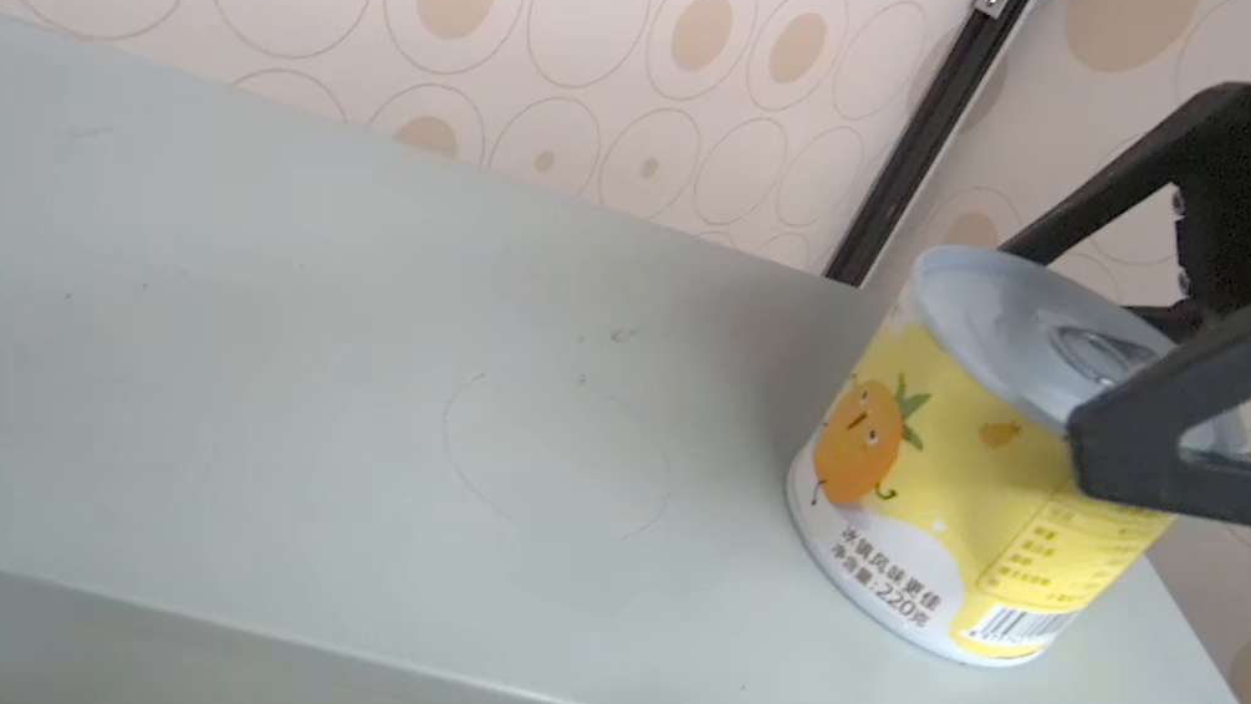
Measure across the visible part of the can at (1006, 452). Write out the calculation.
Real size ≈ 9.3 cm
Edges: (895, 632), (1102, 298)
Size in pixels = √((1102 − 895)² + (632 − 298)²) = 393 px
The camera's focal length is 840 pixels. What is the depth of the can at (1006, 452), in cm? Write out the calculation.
Depth = focal length × real size ÷ size in pixels = 840 × 9.3 ÷ 393 = 19.9 cm
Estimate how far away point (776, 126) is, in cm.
79.7
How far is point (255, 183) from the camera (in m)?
0.261
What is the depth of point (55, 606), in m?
0.152
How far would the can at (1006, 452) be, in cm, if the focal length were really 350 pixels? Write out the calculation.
Depth = focal length × real size ÷ size in pixels = 350 × 9.3 ÷ 393 = 8.3 cm
